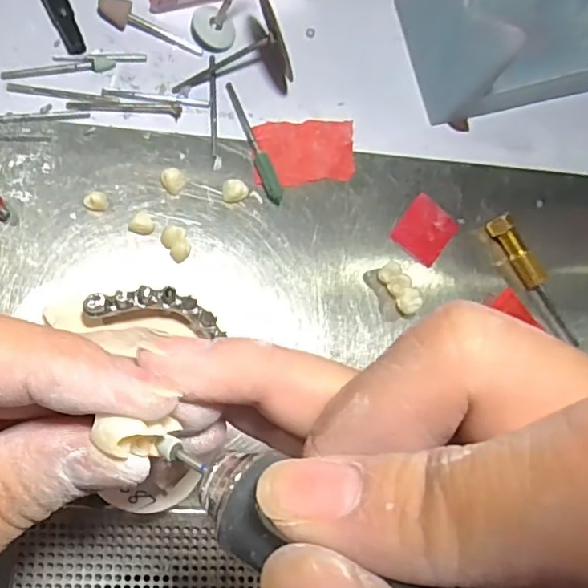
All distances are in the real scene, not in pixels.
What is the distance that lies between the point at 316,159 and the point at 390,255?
0.051 m

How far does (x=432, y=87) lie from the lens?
0.266 metres

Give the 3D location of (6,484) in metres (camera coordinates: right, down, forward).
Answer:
(-0.057, 0.038, 0.097)

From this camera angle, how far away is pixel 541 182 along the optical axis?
277 mm

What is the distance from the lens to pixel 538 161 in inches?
11.04

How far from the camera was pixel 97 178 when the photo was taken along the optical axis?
219 mm

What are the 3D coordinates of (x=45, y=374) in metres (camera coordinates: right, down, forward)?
(-0.044, 0.014, 0.090)

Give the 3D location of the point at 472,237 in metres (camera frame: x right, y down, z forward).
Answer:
(0.073, -0.022, 0.263)

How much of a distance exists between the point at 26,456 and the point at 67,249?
0.126 m

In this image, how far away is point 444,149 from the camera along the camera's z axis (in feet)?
0.883

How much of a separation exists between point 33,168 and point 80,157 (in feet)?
0.063

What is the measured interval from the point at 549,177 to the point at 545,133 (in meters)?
0.021

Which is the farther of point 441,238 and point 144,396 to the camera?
point 441,238

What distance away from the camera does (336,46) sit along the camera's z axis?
0.265 meters

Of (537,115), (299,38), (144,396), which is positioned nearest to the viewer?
(144,396)

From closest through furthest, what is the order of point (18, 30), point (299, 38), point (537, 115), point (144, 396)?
point (144, 396) < point (18, 30) < point (299, 38) < point (537, 115)

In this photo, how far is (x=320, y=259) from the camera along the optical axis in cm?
24.0

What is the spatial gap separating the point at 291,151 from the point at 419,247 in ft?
0.221

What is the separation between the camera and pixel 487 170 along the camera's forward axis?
0.896 ft

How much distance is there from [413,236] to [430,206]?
14 millimetres

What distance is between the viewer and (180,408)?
0.366ft

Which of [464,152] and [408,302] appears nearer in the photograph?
[408,302]
